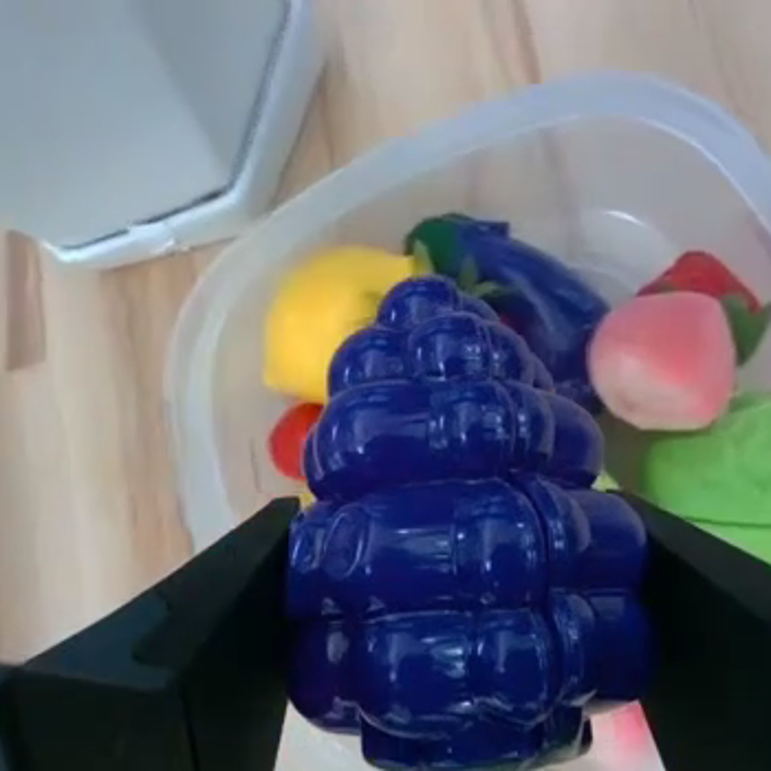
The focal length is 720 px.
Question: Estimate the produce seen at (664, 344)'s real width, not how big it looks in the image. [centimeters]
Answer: ~3.0 centimeters.

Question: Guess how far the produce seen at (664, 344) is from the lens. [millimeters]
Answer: ~151 millimeters.

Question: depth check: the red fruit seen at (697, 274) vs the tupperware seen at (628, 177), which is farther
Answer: The tupperware.

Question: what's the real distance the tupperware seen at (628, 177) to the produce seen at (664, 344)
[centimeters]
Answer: ~8.5 centimeters.

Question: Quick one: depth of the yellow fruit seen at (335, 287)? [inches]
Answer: ~7.3 inches.

